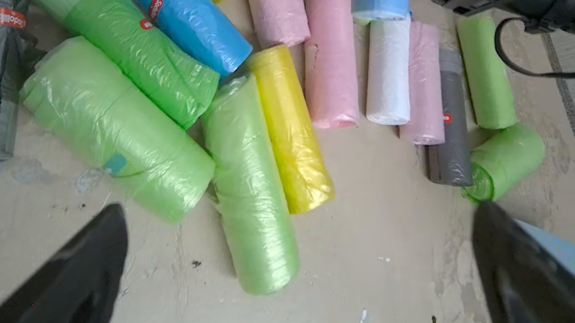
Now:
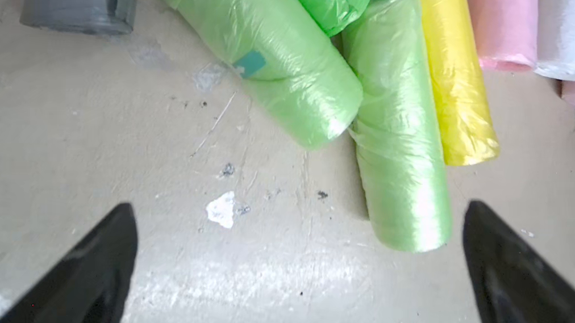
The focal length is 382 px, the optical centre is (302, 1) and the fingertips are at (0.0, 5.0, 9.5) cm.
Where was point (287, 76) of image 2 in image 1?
[145, 169]
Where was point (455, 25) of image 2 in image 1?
[289, 100]
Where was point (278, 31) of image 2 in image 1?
[135, 134]
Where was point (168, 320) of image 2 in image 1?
out of view
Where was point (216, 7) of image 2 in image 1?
[82, 126]
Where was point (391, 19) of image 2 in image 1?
[231, 107]
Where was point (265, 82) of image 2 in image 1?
[127, 177]
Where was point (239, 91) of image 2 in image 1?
[114, 189]
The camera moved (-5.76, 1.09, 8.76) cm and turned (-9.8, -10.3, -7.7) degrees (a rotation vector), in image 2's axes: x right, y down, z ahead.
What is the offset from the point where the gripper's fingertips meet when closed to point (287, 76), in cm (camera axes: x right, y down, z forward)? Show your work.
Match in image 1: (145, 169)
Lens distortion: small
Without the rotation = (145, 169) rotated by (9.8, 10.3, 7.7) degrees = (212, 73)
Shift in x = 212 − 287 = -75 px
Pixels from centre = 212 − 302 = -90 px
Depth = (focal length × move right − pixels from centre × move ahead) / shift = (382 × (-5.76) − (-90) × 8.76) / (-75) = (-2200.32 − (-788.4)) / (-75) = -1411.92 / (-75) = 18.8 cm
Right of the camera ≈ -0.8 cm
Down from the camera ≈ 3.4 cm
Offset = (right, down, depth) − fingertips = (-0.8, 3.4, 18.8) − (0.0, 5.0, 9.5) = (-0.8, -1.6, 9.3) cm
Would closing now pinch that exact spot? no
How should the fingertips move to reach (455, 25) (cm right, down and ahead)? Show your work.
Match in image 1: (289, 100)
Lens distortion: small
Without the rotation = (289, 100) rotated by (9.8, 10.3, 7.7) degrees = (349, 35)
Shift in x = 349 − 455 = -106 px
Pixels from centre = 349 − 302 = 47 px
Depth = (focal length × move right − pixels from centre × move ahead) / shift = (382 × (-5.76) − 47 × 8.76) / (-106) = (-2200.32 − 411.72) / (-106) = -2612.04 / (-106) = 24.6 cm
Right of the camera ≈ 9.9 cm
Down from the camera ≈ 1.4 cm
Offset = (right, down, depth) − fingertips = (9.9, 1.4, 24.6) − (0.0, 5.0, 9.5) = (9.9, -3.6, 15.1) cm
Would closing now pinch that exact spot? no
